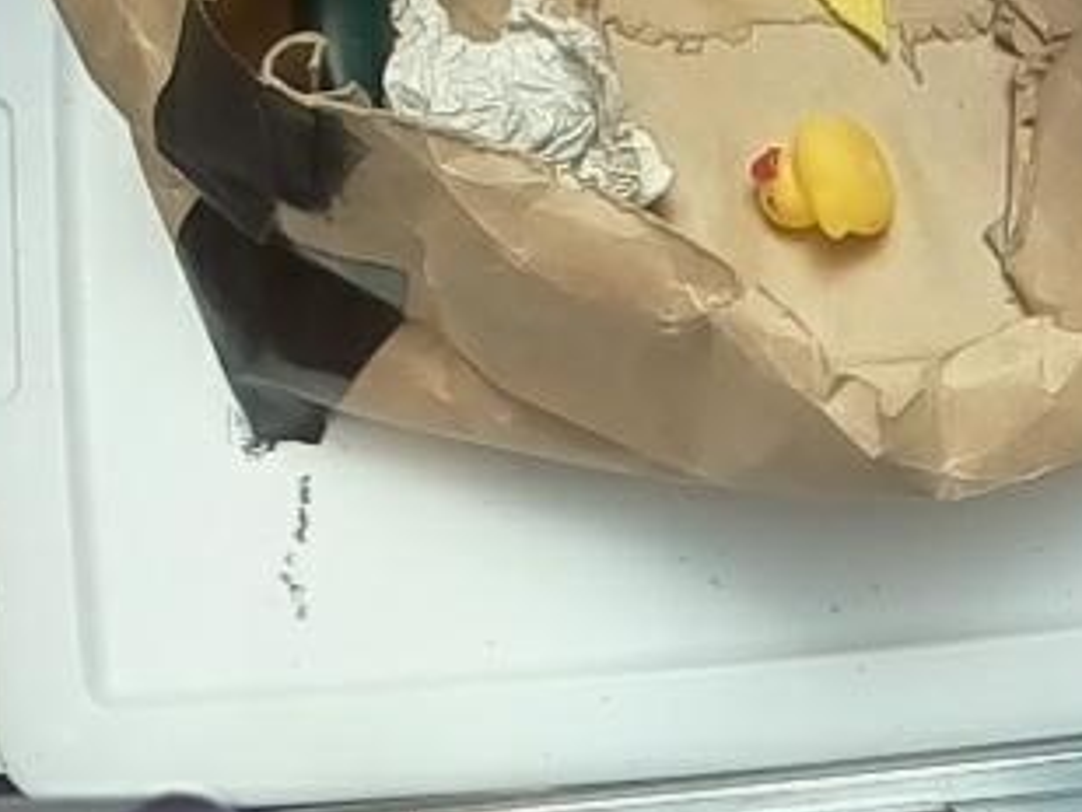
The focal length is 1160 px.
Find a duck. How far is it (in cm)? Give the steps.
Pixel: (824, 183)
Edges: (756, 198), (888, 165)
Span in the image = √((888 - 756)² + (198 - 165)²) = 136 px
Physical span ≈ 3.3 cm
Distance = focal length · physical span / span in the image = 1160 · 3.3 / 136 = 28.1 cm
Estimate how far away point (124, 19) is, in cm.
19.0
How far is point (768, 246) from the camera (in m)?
0.289
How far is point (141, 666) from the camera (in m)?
0.282
